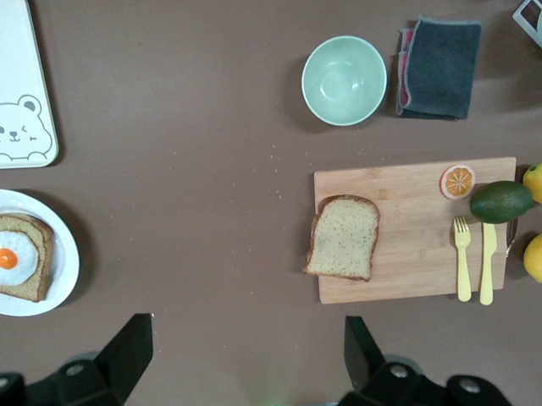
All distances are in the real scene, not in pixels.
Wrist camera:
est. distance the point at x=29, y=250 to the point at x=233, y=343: 38.7 cm.
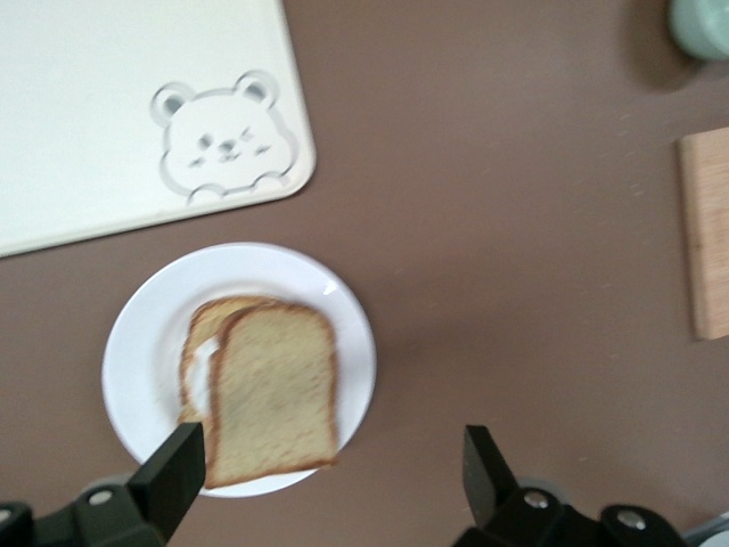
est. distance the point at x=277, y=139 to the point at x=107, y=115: 13.9 cm.
